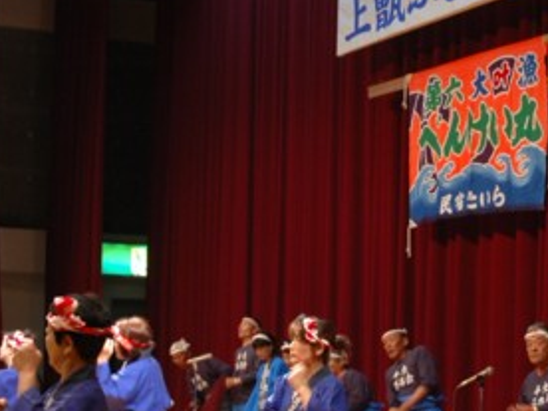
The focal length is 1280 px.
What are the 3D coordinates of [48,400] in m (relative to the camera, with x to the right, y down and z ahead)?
(-0.71, 0.62, 4.05)

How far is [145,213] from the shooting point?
16.6 m

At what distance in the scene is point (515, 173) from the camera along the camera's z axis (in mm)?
9274

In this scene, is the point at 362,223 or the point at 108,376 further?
the point at 362,223

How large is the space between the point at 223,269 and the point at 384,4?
12.9 ft

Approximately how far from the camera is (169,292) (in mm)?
14693

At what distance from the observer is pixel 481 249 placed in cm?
971

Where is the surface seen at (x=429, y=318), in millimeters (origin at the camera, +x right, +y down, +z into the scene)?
(1243, 902, 10123)

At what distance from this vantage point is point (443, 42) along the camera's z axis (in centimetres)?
1037

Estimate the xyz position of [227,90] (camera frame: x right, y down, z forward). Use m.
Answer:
(-0.50, -1.23, 13.74)

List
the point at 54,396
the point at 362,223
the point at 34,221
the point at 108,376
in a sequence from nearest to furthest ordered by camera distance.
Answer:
the point at 54,396
the point at 108,376
the point at 362,223
the point at 34,221

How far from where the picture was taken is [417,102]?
411 inches

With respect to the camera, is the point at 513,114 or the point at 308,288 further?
the point at 308,288

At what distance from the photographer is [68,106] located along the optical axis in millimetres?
15434

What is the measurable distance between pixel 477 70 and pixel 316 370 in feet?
14.6

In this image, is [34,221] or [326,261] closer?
[326,261]

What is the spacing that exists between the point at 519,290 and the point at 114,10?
8.99 m

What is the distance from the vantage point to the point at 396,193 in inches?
425

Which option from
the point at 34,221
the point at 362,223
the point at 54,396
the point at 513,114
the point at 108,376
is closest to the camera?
the point at 54,396

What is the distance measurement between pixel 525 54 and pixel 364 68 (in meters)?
2.33

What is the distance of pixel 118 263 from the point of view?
16.3m

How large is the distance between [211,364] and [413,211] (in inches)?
114

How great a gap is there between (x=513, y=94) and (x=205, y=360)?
4332mm
